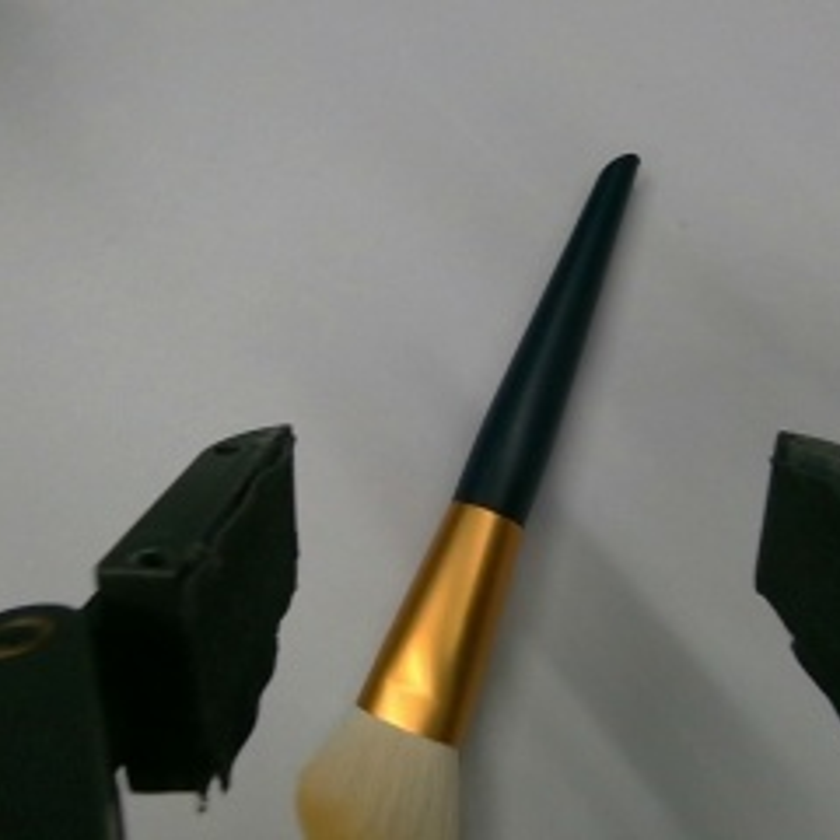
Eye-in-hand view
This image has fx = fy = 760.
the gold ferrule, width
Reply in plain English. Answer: The gold ferrule has a width of 19 millimeters.
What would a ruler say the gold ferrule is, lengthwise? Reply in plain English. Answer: Lengthwise, the gold ferrule comes in at around 46 millimeters.
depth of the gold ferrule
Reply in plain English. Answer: The gold ferrule appears at a camera distance of 151 millimeters.
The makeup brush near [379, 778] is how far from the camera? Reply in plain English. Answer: The camera is separated from the makeup brush near [379, 778] by 144 millimeters.
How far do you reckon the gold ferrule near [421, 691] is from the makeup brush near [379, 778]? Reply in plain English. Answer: The actual distance between the gold ferrule near [421, 691] and the makeup brush near [379, 778] is close to 18 millimeters.
